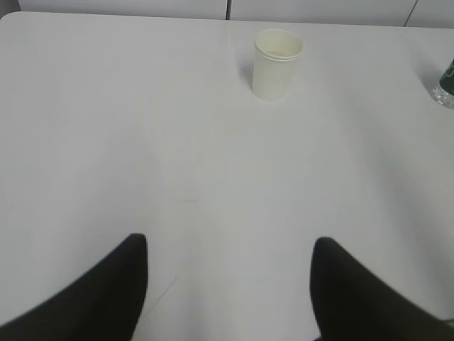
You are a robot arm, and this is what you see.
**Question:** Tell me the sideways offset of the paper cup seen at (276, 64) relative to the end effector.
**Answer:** right 2.5 inches

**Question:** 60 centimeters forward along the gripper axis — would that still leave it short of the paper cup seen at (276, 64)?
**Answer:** no

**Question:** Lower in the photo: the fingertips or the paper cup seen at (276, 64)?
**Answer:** the fingertips

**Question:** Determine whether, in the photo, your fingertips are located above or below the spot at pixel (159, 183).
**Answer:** below

